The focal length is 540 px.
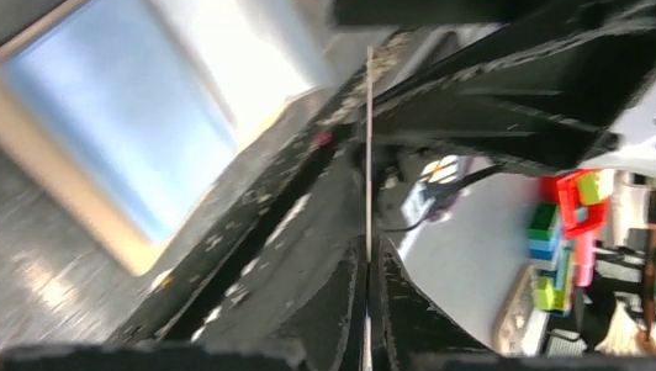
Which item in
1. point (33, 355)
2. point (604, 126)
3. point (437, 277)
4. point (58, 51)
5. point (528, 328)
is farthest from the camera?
point (528, 328)

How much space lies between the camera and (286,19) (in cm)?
28.1

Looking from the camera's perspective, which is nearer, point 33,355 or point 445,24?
point 33,355

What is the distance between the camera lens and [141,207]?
23.9cm

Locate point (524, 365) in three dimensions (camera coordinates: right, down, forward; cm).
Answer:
(1.2, 1.1, 3.2)

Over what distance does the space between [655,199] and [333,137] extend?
1220 mm

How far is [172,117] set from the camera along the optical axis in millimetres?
245

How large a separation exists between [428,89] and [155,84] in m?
0.128

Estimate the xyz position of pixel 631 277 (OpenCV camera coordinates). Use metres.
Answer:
(2.051, 0.625, 3.420)

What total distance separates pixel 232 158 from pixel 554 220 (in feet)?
1.965

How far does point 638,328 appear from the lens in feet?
11.287

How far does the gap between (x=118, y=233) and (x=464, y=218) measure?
1.278ft

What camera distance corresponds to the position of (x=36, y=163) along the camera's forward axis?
0.691ft

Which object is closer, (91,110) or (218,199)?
(91,110)

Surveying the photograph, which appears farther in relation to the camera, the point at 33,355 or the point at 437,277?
the point at 437,277

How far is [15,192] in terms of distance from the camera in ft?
0.675

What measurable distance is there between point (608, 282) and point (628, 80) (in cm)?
377.4

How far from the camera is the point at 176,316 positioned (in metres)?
0.272

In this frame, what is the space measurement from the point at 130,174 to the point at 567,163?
175mm

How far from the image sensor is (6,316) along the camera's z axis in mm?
206

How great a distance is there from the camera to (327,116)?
1.176 ft

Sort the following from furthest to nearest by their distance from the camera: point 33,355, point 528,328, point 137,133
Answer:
point 528,328
point 137,133
point 33,355

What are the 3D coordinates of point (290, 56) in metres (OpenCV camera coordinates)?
(-0.020, -0.070, 0.293)
